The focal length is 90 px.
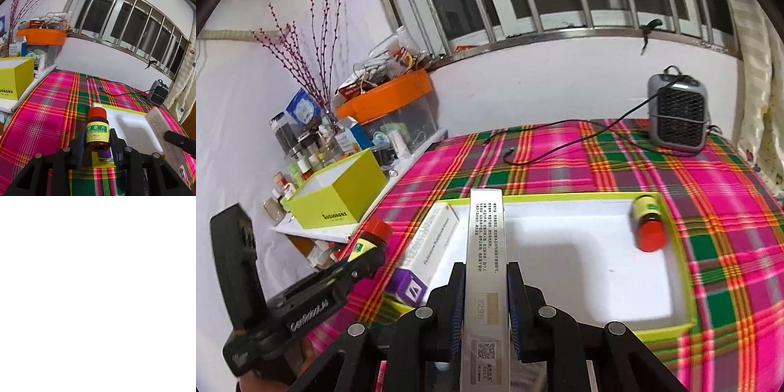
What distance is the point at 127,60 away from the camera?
2.083 ft

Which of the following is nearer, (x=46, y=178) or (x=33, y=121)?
(x=46, y=178)

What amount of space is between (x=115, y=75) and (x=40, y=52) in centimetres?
52.3

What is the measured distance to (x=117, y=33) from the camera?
58.8 cm

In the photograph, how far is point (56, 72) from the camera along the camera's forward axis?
1.418 feet

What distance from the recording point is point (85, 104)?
0.910 feet

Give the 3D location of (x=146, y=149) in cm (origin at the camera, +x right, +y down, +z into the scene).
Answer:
(12.7, 13.0, 19.3)

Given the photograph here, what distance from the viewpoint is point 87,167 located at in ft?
0.43

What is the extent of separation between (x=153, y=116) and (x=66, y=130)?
0.594 ft

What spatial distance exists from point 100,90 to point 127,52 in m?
0.42

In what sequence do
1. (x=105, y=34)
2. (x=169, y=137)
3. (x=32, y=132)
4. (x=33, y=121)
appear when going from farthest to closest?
(x=105, y=34), (x=33, y=121), (x=32, y=132), (x=169, y=137)

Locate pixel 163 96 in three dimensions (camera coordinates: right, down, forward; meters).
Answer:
(0.373, -0.018, 0.443)

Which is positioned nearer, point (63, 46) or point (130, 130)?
point (130, 130)

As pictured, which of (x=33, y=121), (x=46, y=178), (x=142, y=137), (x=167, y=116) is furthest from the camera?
(x=167, y=116)

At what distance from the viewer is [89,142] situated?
9.4cm

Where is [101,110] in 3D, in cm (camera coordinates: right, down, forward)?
(0.5, 1.7, 12.8)

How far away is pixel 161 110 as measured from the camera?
0.45 metres

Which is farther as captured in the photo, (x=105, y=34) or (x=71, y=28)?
(x=105, y=34)

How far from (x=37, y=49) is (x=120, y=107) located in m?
0.48

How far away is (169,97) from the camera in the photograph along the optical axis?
2.487 feet

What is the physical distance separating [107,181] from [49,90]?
11.77 inches

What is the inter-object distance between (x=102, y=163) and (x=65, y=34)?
0.58 metres

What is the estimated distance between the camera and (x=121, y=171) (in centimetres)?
13.6
